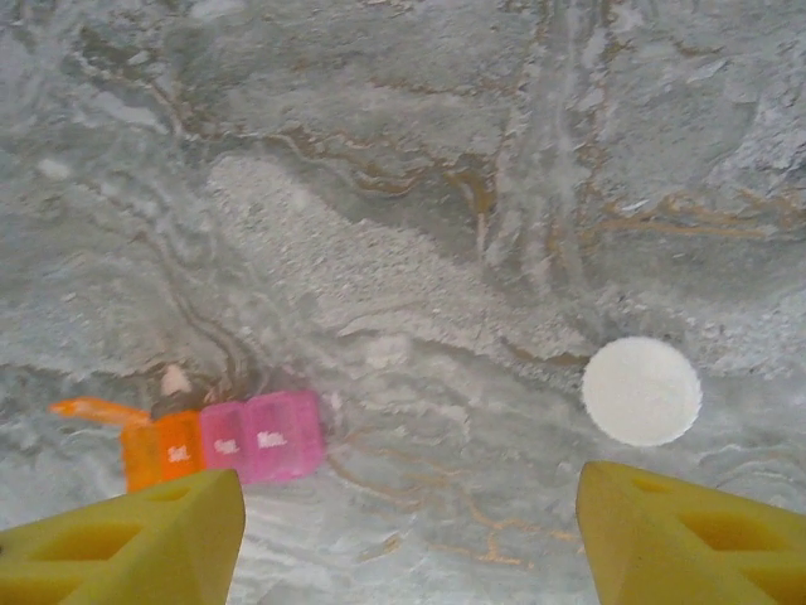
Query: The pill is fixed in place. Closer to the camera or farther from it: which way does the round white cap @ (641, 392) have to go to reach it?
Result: farther
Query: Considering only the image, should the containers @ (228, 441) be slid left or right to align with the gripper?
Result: right
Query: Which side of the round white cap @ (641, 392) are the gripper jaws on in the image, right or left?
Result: left
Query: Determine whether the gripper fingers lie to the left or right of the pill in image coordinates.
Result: right
